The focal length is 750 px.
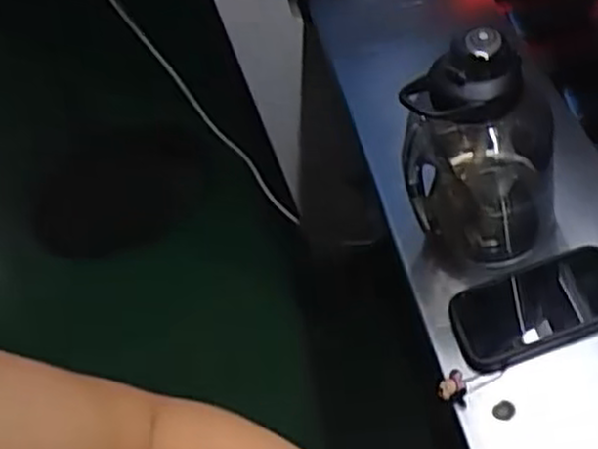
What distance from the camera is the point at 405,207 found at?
1058 millimetres

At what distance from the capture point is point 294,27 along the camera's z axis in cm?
119.2

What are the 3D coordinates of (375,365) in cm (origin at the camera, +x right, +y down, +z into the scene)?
(17.7, 30.9, 169.9)

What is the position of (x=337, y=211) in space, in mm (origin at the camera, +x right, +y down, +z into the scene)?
(83, -27, 1543)

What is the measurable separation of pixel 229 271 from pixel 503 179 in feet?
3.81

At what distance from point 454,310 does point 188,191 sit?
1287 millimetres

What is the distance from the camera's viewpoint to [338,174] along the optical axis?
58.06 inches

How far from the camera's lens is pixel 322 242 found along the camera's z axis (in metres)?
1.62

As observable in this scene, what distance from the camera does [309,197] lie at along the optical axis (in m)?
1.55

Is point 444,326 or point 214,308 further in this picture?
point 214,308

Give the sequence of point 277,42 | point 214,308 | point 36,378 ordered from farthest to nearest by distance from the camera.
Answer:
point 214,308 → point 277,42 → point 36,378

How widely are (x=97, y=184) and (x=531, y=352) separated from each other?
4.907 ft

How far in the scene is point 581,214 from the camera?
701 millimetres

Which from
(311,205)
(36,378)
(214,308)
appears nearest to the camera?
(36,378)

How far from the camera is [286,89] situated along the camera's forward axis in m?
1.34

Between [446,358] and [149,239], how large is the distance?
1.31 meters

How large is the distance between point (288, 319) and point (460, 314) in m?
1.12

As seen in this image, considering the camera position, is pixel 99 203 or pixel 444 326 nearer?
pixel 444 326

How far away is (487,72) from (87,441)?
0.39 m

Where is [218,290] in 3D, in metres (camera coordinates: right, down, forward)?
(-0.171, 0.146, 1.845)

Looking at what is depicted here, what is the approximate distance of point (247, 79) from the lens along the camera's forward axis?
133.7 centimetres

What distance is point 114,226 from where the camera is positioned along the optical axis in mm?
1916

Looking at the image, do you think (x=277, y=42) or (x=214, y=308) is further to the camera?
(x=214, y=308)
